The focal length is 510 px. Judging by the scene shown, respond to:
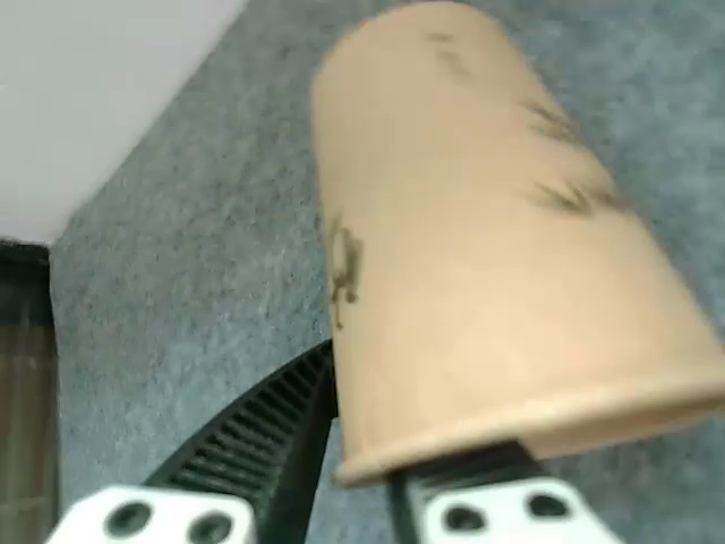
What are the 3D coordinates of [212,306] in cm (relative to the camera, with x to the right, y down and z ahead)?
(-6.5, 1.5, 22.0)

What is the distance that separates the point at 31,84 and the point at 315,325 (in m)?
0.205

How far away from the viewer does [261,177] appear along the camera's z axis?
208 millimetres

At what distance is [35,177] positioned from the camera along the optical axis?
320mm

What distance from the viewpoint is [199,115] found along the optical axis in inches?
9.69

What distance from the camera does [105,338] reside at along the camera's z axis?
0.290 metres

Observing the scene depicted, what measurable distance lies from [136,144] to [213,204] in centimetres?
10.2

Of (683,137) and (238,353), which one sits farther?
(238,353)

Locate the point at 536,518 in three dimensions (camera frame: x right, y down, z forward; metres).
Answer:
(0.025, 0.035, 0.073)

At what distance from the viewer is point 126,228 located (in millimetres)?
288

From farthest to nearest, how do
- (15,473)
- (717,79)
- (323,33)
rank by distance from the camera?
(15,473) → (323,33) → (717,79)

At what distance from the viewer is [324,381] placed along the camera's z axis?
118 millimetres

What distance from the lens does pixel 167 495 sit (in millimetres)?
76

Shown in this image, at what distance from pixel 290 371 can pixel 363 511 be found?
0.066m

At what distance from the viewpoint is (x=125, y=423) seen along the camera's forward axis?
0.858 feet

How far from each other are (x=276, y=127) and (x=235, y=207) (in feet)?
0.127

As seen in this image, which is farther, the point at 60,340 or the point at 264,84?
the point at 60,340

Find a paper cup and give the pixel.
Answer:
(487, 228)
